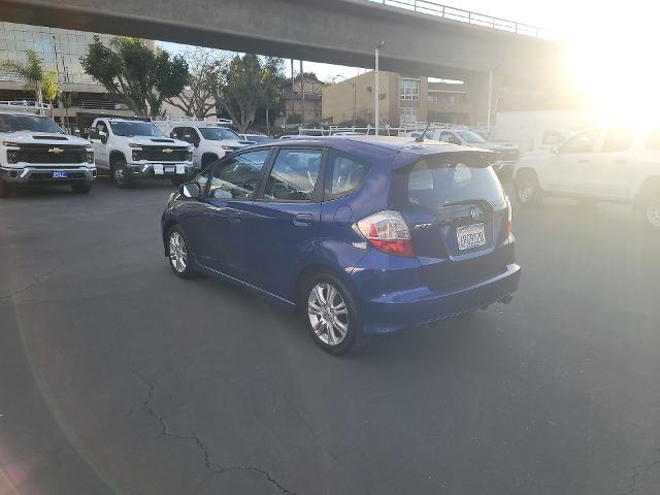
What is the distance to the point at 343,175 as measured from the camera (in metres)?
3.94

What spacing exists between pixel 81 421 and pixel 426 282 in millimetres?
2436

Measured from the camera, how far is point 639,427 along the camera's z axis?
10.0ft

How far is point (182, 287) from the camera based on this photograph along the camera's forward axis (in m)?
5.74

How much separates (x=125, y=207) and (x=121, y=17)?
56.8 feet

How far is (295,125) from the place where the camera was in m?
60.0

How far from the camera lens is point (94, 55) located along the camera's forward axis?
126ft

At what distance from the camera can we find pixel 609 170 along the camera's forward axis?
942cm

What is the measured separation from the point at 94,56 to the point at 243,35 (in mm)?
17325

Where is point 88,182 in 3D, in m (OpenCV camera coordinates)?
(-6.59, -1.78, 13.64)

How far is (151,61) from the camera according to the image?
134ft

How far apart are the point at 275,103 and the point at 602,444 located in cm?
5410

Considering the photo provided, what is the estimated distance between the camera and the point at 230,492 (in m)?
2.53

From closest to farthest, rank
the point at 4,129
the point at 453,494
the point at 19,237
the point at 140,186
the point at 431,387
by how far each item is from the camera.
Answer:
the point at 453,494
the point at 431,387
the point at 19,237
the point at 4,129
the point at 140,186

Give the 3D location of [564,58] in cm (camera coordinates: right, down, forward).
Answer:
(1959, -1580, 4181)

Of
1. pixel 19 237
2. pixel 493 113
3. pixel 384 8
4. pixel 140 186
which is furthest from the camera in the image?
pixel 493 113

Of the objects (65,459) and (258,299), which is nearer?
(65,459)

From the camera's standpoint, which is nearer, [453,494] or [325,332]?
[453,494]

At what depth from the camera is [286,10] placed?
28844 millimetres

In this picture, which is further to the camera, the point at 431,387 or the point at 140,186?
the point at 140,186

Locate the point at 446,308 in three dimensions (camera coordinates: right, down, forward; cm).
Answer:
(86, 45, 370)

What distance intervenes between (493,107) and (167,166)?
32.4m

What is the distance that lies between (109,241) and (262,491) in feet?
21.5
